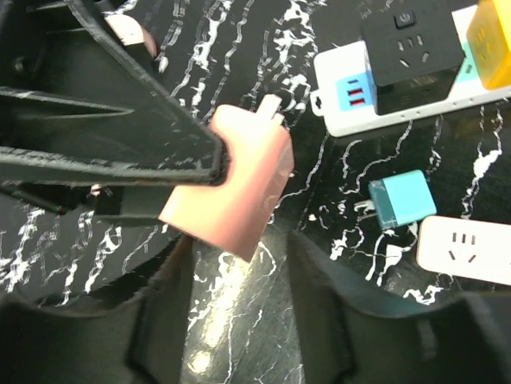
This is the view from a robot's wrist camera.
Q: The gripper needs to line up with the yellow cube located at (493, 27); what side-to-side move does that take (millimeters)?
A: 175mm to the right.
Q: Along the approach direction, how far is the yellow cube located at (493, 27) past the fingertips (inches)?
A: 6.2in.
